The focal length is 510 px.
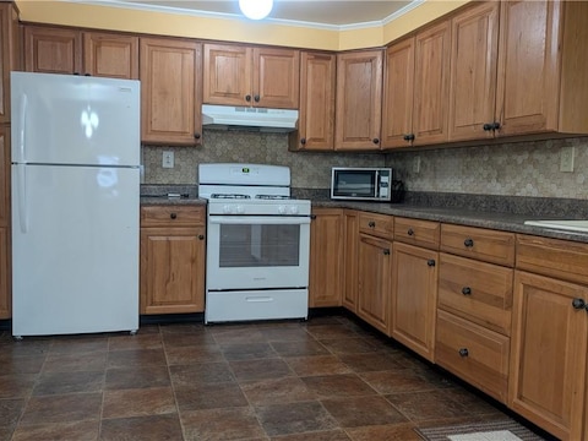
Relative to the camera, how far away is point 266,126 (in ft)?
12.9

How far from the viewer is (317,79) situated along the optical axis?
4003mm

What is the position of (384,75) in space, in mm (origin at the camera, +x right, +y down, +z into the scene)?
(684, -1104, 3856)

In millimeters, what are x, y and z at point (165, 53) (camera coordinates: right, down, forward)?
(-939, -1226, 3696)

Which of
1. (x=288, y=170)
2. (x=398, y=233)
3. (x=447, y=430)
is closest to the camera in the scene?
(x=447, y=430)

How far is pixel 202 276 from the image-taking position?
11.8 feet

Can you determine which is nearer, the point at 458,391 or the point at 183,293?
the point at 458,391

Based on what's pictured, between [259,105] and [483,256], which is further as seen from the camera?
[259,105]

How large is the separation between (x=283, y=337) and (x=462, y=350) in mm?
1275

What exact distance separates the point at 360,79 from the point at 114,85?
1841 mm

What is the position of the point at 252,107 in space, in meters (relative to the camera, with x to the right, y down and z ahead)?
(-0.31, -0.87, 3.87)

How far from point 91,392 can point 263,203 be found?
1689 mm

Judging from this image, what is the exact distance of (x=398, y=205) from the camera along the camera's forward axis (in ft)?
12.2

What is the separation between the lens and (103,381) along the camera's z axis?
8.39 ft

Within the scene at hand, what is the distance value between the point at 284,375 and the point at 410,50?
7.62 ft

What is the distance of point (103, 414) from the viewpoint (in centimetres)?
220

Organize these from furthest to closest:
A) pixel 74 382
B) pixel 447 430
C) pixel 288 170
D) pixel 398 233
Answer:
pixel 288 170 → pixel 398 233 → pixel 74 382 → pixel 447 430

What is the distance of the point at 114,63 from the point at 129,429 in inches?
101

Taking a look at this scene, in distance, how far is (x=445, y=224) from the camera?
2.57 metres

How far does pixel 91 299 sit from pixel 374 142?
2325 millimetres

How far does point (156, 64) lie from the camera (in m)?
3.68

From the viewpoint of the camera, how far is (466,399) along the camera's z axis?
8.00 ft

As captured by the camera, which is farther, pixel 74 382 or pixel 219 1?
pixel 219 1
